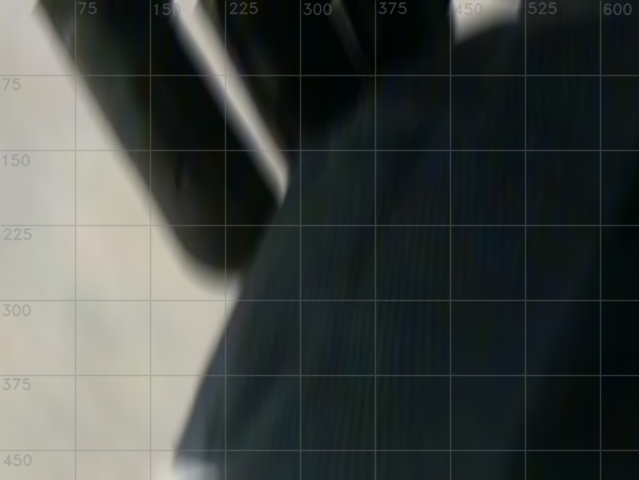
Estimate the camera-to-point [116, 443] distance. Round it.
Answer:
55 cm
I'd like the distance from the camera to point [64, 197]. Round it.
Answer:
53 cm
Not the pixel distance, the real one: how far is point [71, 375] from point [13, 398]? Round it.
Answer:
3 cm
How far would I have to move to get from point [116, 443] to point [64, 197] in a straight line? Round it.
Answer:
14 cm
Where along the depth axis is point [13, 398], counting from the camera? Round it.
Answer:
53 cm
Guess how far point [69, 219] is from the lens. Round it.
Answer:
53 cm
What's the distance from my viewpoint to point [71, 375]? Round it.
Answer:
54 cm
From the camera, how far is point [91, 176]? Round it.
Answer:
53 cm
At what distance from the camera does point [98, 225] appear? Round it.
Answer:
54 cm
